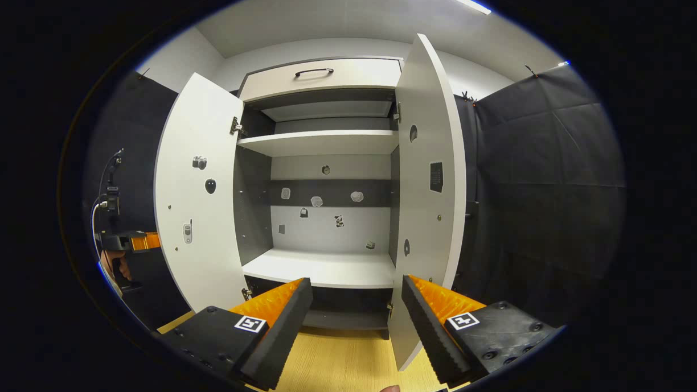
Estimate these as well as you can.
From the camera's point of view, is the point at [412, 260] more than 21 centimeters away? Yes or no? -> Yes.
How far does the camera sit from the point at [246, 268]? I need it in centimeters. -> Approximately 46 centimeters.
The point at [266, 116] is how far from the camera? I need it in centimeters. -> Approximately 58 centimeters.
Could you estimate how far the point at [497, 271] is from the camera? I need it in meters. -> Approximately 0.61 meters.
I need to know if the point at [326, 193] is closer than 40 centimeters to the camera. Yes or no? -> No.
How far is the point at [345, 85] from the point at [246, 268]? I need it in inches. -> Approximately 26 inches.
